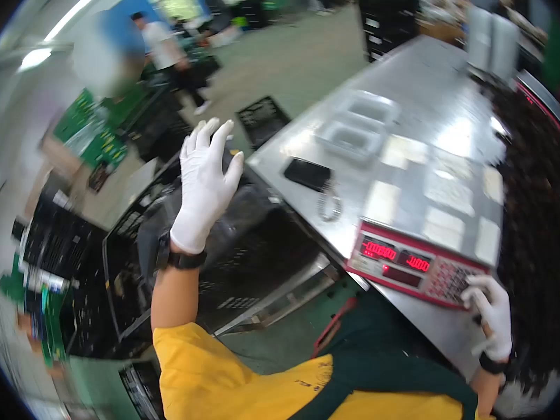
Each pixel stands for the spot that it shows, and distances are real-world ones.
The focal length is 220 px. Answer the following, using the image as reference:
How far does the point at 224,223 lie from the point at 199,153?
32.5 cm

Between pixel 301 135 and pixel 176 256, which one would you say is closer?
pixel 176 256

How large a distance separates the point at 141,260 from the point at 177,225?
0.074 m

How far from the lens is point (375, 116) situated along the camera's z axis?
545 mm

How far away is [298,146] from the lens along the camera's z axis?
61.0cm

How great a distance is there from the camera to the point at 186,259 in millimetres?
270

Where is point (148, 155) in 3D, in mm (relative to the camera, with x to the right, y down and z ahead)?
(-1135, -461, 1561)

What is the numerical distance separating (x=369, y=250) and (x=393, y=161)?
0.604 feet

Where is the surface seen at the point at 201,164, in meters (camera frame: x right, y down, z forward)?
(-0.107, -0.061, 0.273)

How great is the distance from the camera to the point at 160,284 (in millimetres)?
270

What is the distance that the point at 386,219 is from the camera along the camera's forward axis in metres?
0.349

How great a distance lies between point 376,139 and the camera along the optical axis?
0.508 m

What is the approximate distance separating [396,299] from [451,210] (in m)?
0.205

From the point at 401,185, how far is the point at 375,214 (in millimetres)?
81

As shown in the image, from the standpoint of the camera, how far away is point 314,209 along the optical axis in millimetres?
518

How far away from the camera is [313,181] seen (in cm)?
55.2

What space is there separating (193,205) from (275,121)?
188.2 cm

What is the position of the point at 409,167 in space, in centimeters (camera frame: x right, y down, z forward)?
(25.5, -8.3, 36.5)

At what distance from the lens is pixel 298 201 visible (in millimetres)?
541
